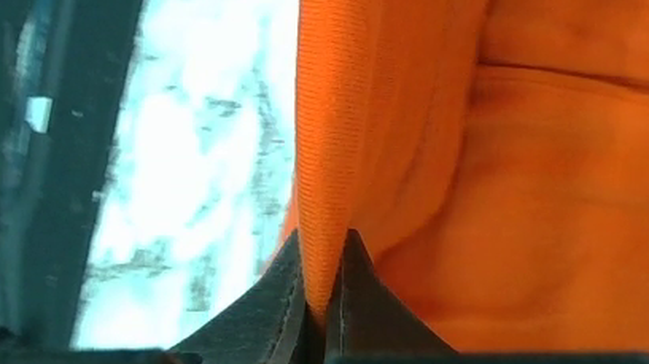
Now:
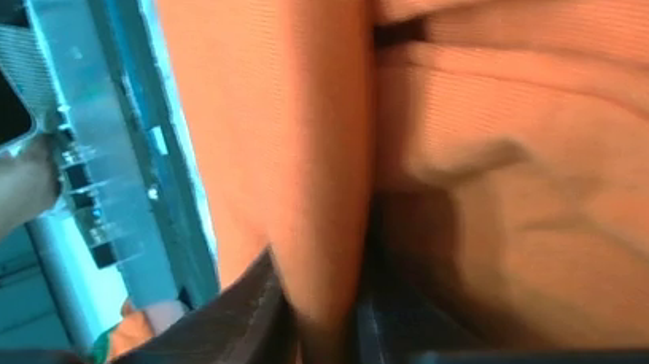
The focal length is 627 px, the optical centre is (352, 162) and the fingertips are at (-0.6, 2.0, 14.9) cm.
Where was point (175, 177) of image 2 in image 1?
[46, 163]
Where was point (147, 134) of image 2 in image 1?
[23, 101]
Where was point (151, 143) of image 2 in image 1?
[22, 114]
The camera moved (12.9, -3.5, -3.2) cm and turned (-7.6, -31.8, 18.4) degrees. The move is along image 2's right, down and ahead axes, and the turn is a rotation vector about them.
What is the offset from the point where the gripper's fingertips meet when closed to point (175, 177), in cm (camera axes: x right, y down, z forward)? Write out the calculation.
Match in image 1: (46, 163)
Lens distortion: small
Without the rotation = (46, 163) rotated by (7.6, 31.8, -18.4) degrees = (412, 117)
Parallax in x = 412 - 175 = 237 px
Pixels from centre = 412 - 352 = 60 px
Depth = (focal length * move right - pixels from centre * move ahead) / parallax = (627 * 12.9 - 60 * (-3.2)) / 237 = (8088.3 - (-192)) / 237 = 8280.3 / 237 = 34.9 cm
Right of the camera = (x - centre x) * depth / focal length = (175 - 352) * 34.9 / 627 = -9.9 cm
Down from the camera = (y - centre y) * depth / focal length = (177 - 162) * 34.9 / 627 = 0.8 cm
From the fingertips = (right, down, depth) - fingertips = (-9.9, 0.8, 34.9) - (-0.6, 2.0, 14.9) = (-9.3, -1.2, 20.0) cm
Between the fingers? no
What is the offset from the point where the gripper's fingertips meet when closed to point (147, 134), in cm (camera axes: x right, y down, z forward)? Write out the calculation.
Match in image 1: (23, 101)
Lens distortion: small
Without the rotation = (23, 101) rotated by (7.6, 31.8, -18.4) degrees = (376, 71)
Parallax in x = 376 - 147 = 229 px
Pixels from centre = 376 - 352 = 24 px
Depth = (focal length * move right - pixels from centre * move ahead) / parallax = (627 * 12.9 - 24 * (-3.2)) / 229 = (8088.3 - (-76.8)) / 229 = 8165.1 / 229 = 35.7 cm
Right of the camera = (x - centre x) * depth / focal length = (147 - 352) * 35.7 / 627 = -11.7 cm
Down from the camera = (y - centre y) * depth / focal length = (134 - 162) * 35.7 / 627 = -1.6 cm
From the fingertips = (right, down, depth) - fingertips = (-11.7, -1.6, 35.7) - (-0.6, 2.0, 14.9) = (-11.1, -3.6, 20.8) cm
Between the fingers? no
